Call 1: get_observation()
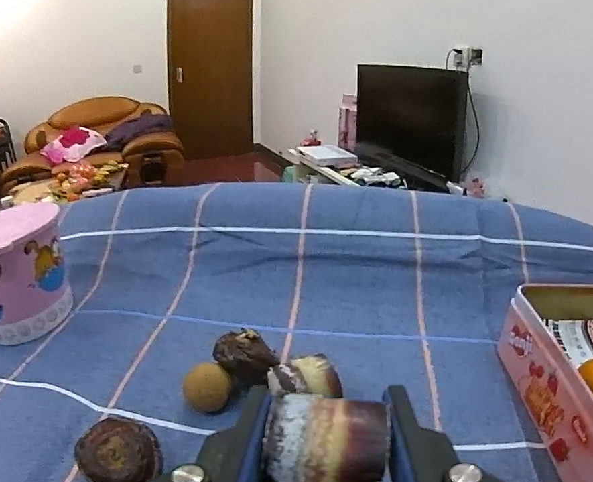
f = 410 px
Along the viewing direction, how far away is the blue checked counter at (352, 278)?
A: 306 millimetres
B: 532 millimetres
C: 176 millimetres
A: 306 millimetres
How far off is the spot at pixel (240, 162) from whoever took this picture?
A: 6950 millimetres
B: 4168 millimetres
B: 4168 millimetres
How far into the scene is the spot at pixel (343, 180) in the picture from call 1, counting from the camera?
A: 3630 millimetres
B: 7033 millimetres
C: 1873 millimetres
C: 1873 millimetres
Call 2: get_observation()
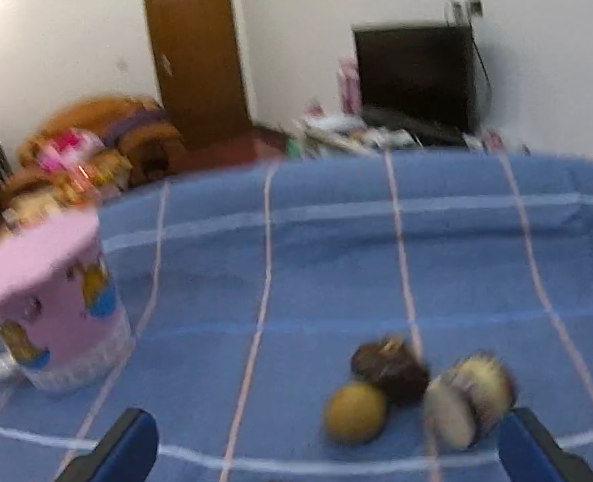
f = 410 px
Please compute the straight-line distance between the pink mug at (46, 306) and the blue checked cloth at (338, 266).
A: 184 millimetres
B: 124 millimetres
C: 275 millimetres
A: 184 millimetres
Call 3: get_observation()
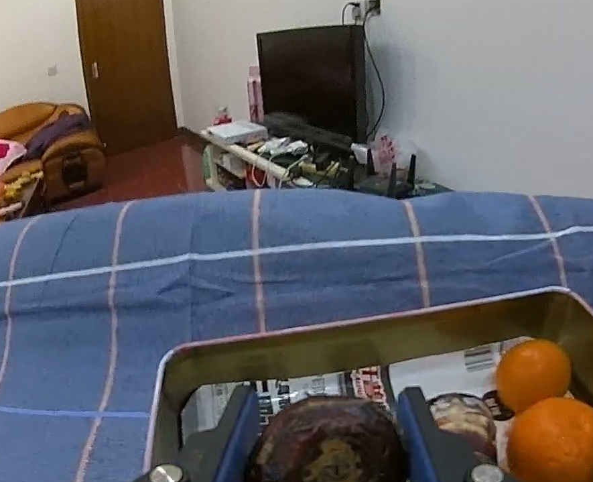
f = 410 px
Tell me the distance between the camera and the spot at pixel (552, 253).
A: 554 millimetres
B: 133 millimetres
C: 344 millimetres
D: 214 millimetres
D: 214 millimetres
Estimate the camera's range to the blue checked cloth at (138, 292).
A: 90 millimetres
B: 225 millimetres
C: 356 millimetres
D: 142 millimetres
B: 225 millimetres
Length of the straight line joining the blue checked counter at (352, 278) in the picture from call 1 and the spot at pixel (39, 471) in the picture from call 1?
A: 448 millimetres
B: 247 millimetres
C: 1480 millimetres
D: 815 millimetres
B: 247 millimetres
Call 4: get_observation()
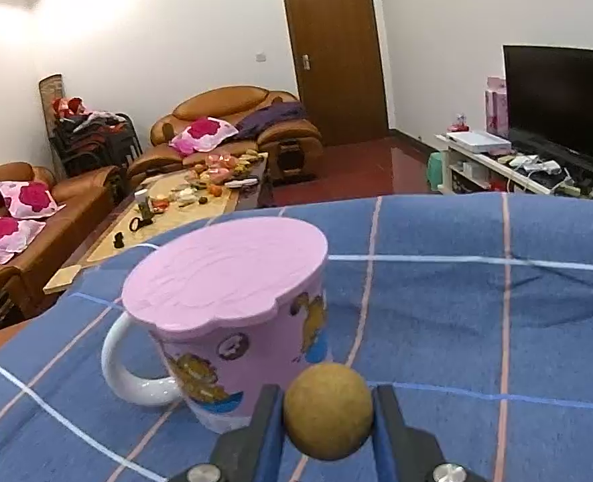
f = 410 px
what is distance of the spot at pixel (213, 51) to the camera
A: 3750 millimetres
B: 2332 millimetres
A: 3750 millimetres
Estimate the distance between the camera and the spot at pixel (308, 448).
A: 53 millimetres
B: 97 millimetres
B: 97 millimetres
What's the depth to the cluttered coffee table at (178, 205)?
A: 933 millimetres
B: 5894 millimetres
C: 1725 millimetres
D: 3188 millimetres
C: 1725 millimetres
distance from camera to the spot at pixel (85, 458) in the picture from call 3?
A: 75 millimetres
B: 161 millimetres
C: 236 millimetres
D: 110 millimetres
B: 161 millimetres
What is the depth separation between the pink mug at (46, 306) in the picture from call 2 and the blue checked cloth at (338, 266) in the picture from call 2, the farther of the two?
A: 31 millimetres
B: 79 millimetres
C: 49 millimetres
B: 79 millimetres
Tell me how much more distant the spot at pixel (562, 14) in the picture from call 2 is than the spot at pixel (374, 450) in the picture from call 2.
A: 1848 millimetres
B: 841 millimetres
B: 841 millimetres
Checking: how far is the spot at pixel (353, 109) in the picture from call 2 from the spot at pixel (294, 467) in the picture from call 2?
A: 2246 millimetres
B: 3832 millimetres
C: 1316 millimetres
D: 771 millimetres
A: 2246 millimetres
